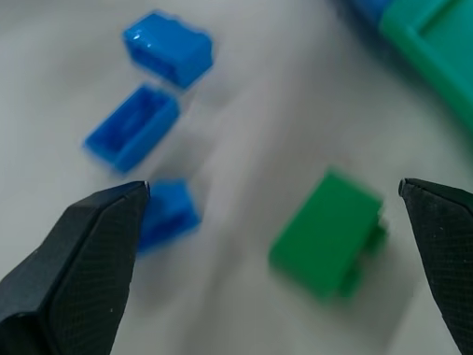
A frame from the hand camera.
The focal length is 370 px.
Query: Does the small blue brick @ column 165, row 46 surpass 5 centimeters in width? Yes or no?
Result: No.
Query: How big is the small blue brick @ column 165, row 46 along its longest side?
Result: 3.5 centimeters.
Query: Of the small blue brick @ column 165, row 46 and the green block @ column 335, row 228, which sits deeper in the scene?
Result: The small blue brick.
Query: Please compute the straight-line distance between the green block @ column 335, row 228 and the small blue brick @ column 165, row 46.
Result: 9.7 centimeters.
